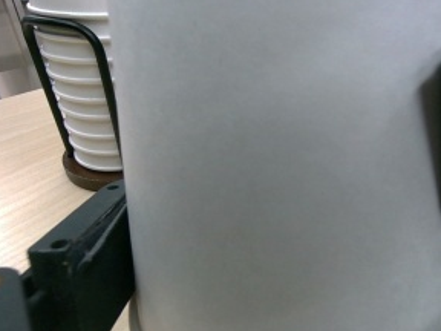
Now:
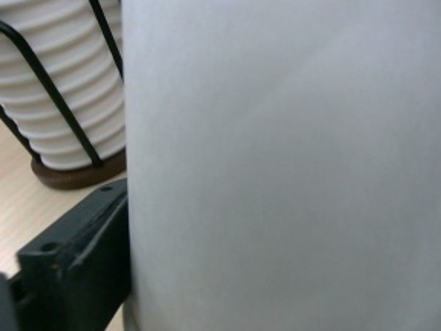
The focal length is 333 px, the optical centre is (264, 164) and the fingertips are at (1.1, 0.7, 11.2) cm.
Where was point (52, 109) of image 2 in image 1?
[105, 114]
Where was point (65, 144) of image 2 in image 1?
[104, 147]
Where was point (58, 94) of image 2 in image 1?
[115, 101]
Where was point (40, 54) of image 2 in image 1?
[111, 64]
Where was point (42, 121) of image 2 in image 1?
[90, 122]
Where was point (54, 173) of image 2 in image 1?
[83, 171]
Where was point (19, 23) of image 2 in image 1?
[103, 35]
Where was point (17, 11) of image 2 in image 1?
[105, 24]
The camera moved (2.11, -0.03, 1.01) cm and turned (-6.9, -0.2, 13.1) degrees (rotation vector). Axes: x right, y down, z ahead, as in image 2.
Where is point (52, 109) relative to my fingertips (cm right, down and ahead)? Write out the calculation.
Same point in image 1: (105, 114)
Lens distortion: small
With the camera's turn undone = (105, 114) rotated by (6.9, 0.2, -13.1) degrees = (92, 111)
Parallax in x = 92 − 52 = 40 px
Pixels from centre = 92 − 264 = -172 px
Depth = (focal length × move right − pixels from centre × move ahead) ÷ parallax = (333 × 2.11 − (-172) × 1.01) ÷ 40 = (702.63 − (-173.72)) ÷ 40 = 876.35 ÷ 40 = 21.9 cm
Right of the camera ≈ -14.1 cm
Down from the camera ≈ -3.7 cm
Offset = (right, down, depth) − fingertips = (-14.1, -3.7, 21.9) − (1.1, 0.7, 11.2) = (-15.2, -4.4, 10.7) cm
If I closed now, would that point be between the fingertips? no
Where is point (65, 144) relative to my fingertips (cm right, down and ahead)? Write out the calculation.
Same point in image 1: (104, 147)
Lens distortion: small
With the camera's turn undone = (104, 147) rotated by (6.9, 0.2, -13.1) degrees = (100, 144)
Parallax in x = 100 − 65 = 35 px
Pixels from centre = 100 − 264 = -164 px
Depth = (focal length × move right − pixels from centre × move ahead) ÷ parallax = (333 × 2.11 − (-164) × 1.01) ÷ 35 = (702.63 − (-165.64)) ÷ 35 = 868.27 ÷ 35 = 24.8 cm
Right of the camera ≈ -15.0 cm
Down from the camera ≈ -1.5 cm
Offset = (right, down, depth) − fingertips = (-15.0, -1.5, 24.8) − (1.1, 0.7, 11.2) = (-16.1, -2.2, 13.6) cm
If I closed now, would that point be between the fingertips? no
